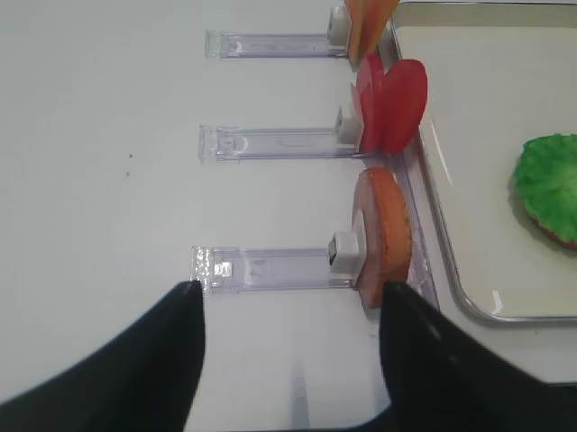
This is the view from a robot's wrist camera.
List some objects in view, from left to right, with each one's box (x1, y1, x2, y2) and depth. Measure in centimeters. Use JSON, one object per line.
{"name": "clear plastic rail", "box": [191, 247, 353, 293], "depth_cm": 34.4}
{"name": "clear plastic rail", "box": [198, 126, 357, 162], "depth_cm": 41.1}
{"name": "clear plastic rail", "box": [206, 31, 347, 58], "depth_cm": 48.4}
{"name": "brown toy patty", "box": [353, 167, 412, 309], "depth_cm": 27.0}
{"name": "white tray", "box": [392, 2, 577, 321], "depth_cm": 46.5}

